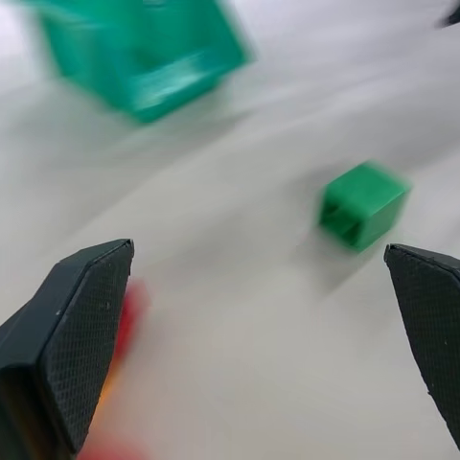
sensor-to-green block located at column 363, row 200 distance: 20.2 cm.
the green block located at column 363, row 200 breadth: 4.3 cm.
